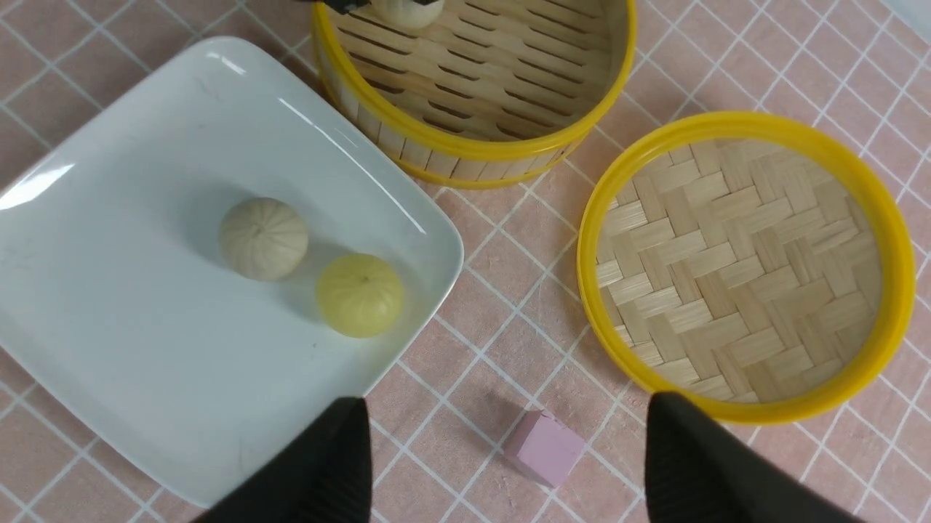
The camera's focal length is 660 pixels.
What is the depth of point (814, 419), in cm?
50.0
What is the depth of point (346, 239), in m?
0.448
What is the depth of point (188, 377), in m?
0.408
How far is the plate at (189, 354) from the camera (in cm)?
40.3
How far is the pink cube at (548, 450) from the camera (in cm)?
42.7
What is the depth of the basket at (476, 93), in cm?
45.4
